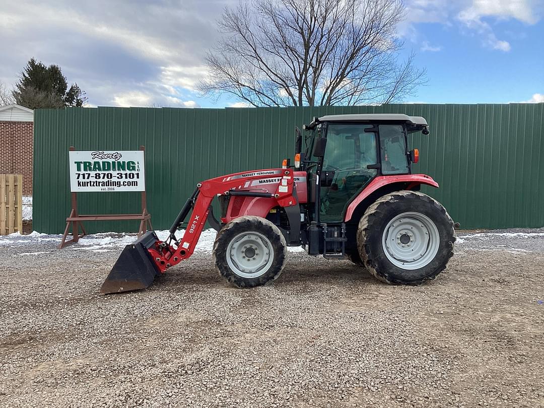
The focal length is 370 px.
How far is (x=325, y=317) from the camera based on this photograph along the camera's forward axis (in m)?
3.72

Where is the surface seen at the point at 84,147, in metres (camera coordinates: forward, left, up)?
(9.31, 4.72, 1.43)

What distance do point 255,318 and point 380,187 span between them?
2457 mm

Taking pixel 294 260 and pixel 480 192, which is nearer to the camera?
pixel 294 260

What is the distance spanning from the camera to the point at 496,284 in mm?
4883

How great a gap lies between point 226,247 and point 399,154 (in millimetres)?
2695

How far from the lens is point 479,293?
4.50 m

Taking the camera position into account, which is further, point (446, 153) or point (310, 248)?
point (446, 153)

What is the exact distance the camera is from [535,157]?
9.43 metres

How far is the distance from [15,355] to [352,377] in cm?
263

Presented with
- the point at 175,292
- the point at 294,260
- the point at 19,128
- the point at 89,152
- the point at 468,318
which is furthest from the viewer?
the point at 19,128

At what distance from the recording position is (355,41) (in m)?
21.7

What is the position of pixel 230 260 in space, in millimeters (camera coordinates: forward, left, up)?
(4625, 514, -710)

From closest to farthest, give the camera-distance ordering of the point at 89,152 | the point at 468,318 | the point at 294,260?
the point at 468,318, the point at 294,260, the point at 89,152

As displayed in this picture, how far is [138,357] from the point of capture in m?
2.88

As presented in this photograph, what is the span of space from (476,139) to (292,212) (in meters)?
6.84

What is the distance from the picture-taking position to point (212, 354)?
115 inches

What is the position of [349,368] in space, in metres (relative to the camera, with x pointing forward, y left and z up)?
(2.71, -0.57, -1.21)

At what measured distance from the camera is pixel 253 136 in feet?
30.8

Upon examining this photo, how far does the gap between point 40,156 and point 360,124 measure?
322 inches

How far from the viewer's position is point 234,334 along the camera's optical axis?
3312 millimetres

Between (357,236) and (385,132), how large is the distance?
1.52 meters

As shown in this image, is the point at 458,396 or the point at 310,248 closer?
the point at 458,396
